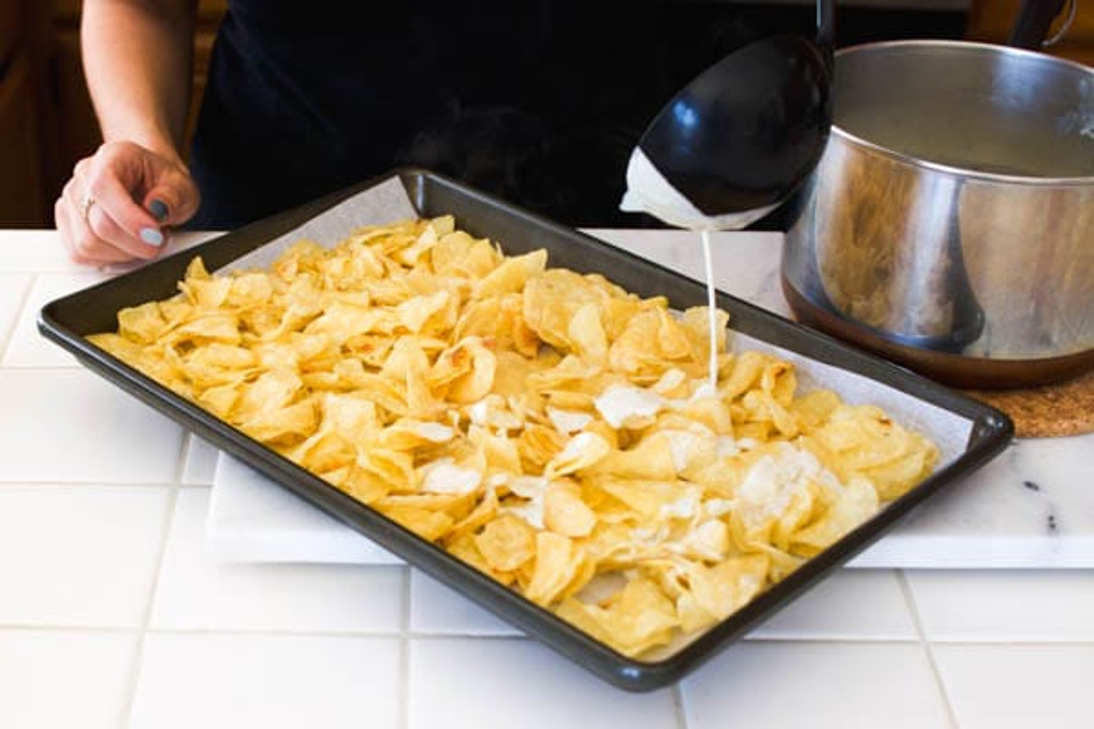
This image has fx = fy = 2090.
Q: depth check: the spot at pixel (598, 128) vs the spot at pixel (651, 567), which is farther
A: the spot at pixel (598, 128)
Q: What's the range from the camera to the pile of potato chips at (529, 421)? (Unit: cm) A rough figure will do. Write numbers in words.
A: one hundred twelve centimetres
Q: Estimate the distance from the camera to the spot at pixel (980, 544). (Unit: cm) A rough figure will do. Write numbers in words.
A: one hundred seven centimetres
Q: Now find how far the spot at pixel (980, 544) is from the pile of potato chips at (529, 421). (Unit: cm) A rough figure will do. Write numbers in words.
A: twenty-four centimetres
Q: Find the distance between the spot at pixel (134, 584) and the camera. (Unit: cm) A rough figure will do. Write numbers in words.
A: one hundred five centimetres
